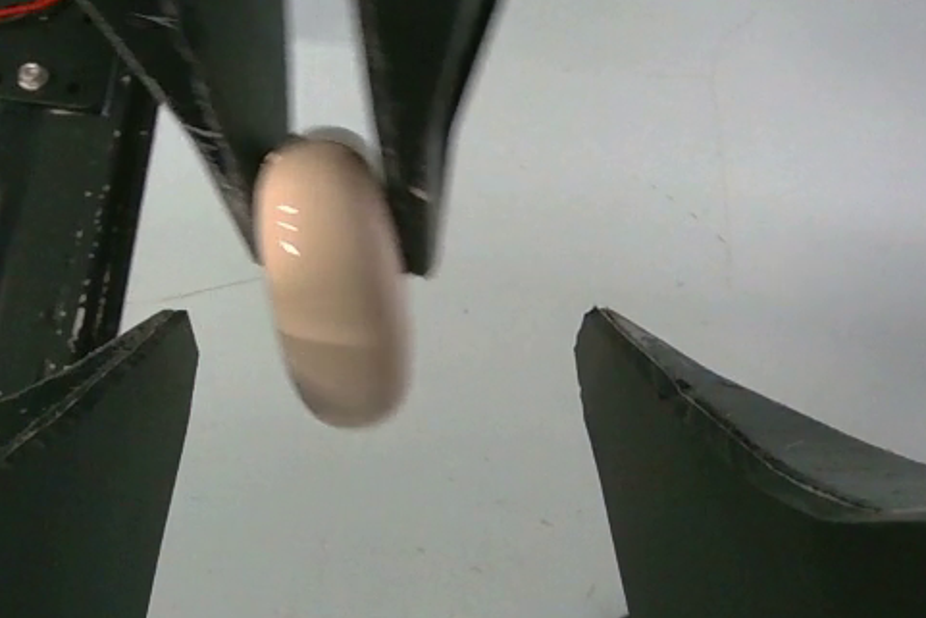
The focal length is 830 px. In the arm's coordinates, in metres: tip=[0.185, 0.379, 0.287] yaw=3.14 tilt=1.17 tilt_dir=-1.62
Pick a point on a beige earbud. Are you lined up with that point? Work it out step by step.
Beige earbud: at (328, 237)
Going straight down, the gripper lands at: (385, 327)
Offset right in the image ≈ -0.011 m
Offset up in the image ≈ 0.012 m
Image right, in the arm's axes = (cos(yaw), sin(yaw)) = (cos(3.14), sin(3.14)) = (-1.000, 0.002)
Image up, in the arm's axes = (-sin(yaw), cos(yaw)) = (-0.002, -1.000)
Move = offset right × image right + offset up × image up = -0.011 × (-1.000, 0.002) + 0.012 × (-0.002, -1.000) = (0.011, -0.012) m
Goal = tip + move = (0.185, 0.379) + (0.011, -0.012) = (0.196, 0.367) m
Length of the move = √(0.011² + (-0.012)²) = 0.016 m
Lined up (within 0.02 m)? 0.016 < 0.02, so yes
